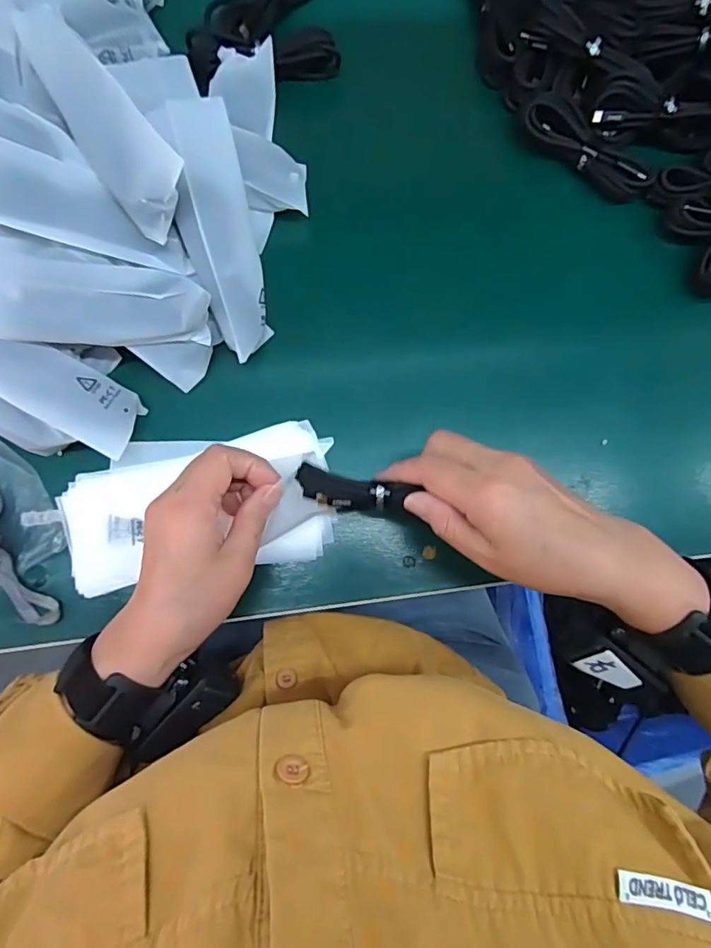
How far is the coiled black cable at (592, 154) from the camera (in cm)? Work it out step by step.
Edges: (528, 101), (636, 199)
Physical size ≈ 11.4 cm
Size in the image = sqrt((636 - 528)^2 + (199 - 101)^2) = 146 px
Focal length ≈ 520 px
Depth = focal length * physical size / size in the image = 520 * 11.4 / 146 = 40.6 cm
